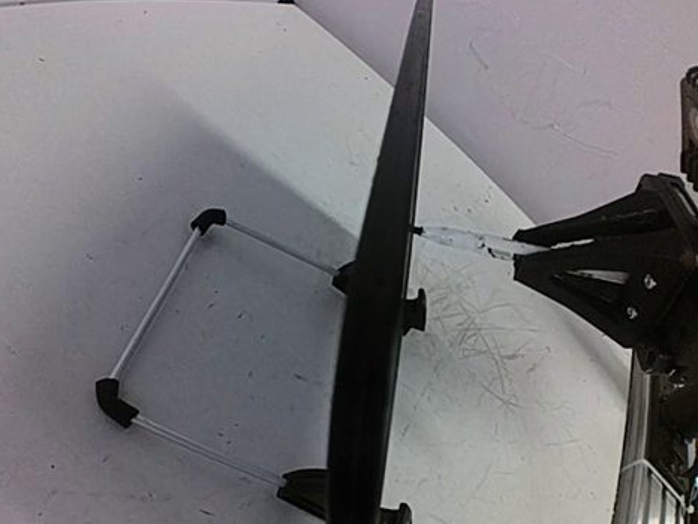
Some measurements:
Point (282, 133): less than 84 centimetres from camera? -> Yes.
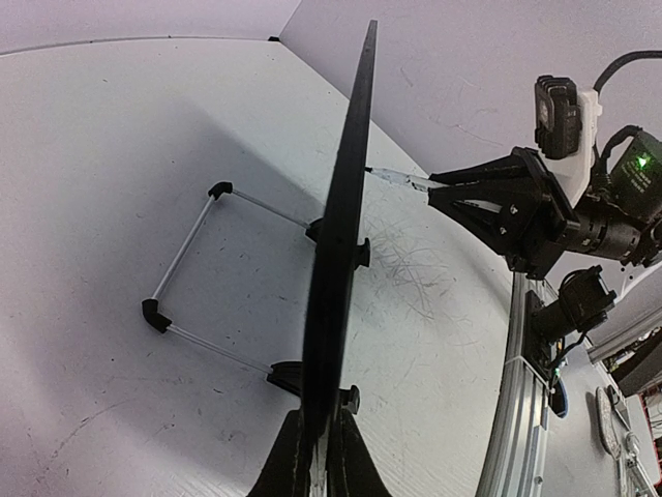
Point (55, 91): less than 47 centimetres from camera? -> Yes.
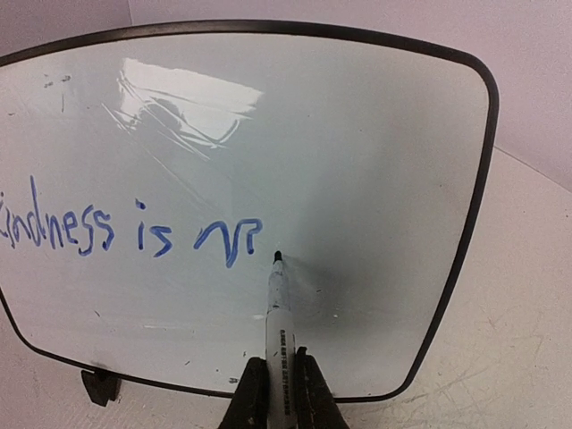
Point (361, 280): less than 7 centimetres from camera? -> No.
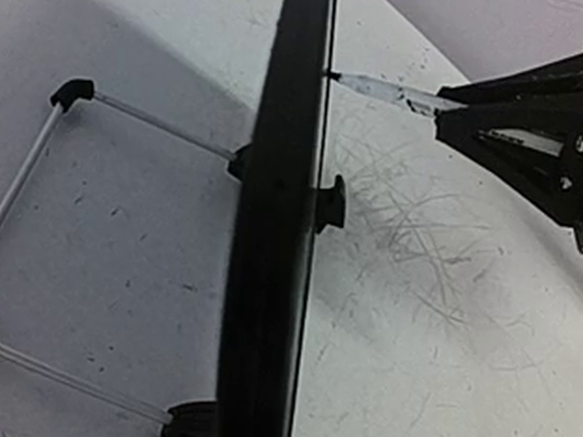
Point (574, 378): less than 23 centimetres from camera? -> No.
